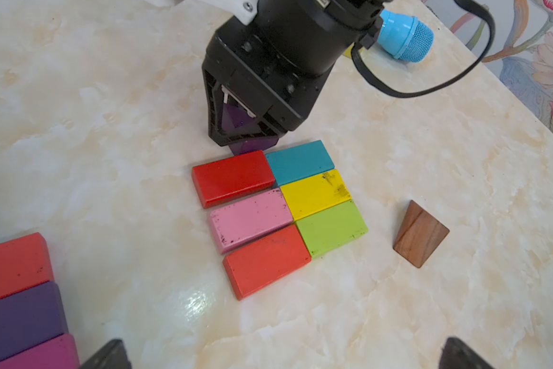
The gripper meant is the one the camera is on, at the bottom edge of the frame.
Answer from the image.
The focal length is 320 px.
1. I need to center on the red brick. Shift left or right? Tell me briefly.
Should be left.
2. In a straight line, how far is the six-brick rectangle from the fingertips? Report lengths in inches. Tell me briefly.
6.2 inches away.
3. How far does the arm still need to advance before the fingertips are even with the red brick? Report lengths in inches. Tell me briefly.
Still 6.4 inches.
